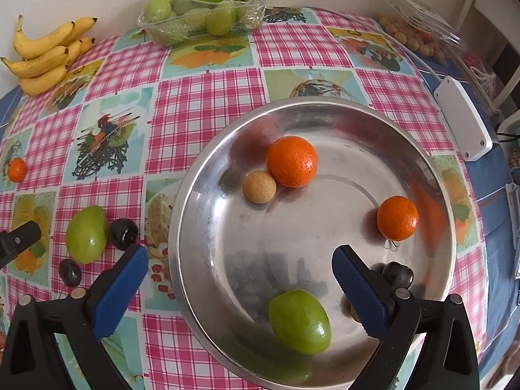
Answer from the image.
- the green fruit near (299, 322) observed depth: 114 mm.
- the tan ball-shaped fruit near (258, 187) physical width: 26 mm.
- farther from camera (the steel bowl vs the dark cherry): The steel bowl.
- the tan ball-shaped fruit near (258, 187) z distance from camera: 162 mm.
